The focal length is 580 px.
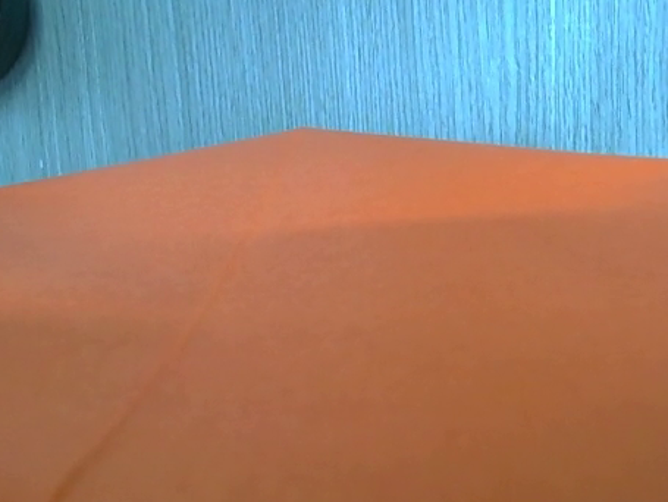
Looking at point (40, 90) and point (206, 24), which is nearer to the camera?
point (206, 24)

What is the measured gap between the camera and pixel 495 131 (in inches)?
9.45

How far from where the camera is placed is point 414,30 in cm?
24.8

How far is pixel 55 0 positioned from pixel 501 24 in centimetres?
22.2

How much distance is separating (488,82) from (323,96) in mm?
71

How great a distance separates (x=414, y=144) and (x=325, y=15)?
0.233ft

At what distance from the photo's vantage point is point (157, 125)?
11.25 inches

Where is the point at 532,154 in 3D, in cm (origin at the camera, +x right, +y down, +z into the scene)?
(7.9, -3.8, 23.2)

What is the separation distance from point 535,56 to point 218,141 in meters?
0.144

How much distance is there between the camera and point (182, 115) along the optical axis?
0.925 ft

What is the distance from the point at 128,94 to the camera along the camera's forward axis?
29.0cm

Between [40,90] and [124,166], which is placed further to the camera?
[40,90]

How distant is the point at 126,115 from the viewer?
0.291 metres

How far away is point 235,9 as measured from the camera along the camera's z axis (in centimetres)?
27.1

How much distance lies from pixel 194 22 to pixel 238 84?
3.7 cm

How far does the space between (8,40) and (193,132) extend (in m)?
0.107

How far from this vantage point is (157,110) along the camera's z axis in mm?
285

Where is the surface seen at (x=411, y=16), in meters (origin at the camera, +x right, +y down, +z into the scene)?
(0.033, -0.098, 0.248)

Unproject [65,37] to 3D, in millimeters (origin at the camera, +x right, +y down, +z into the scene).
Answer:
(-137, -109, 299)

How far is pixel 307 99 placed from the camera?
0.263 m
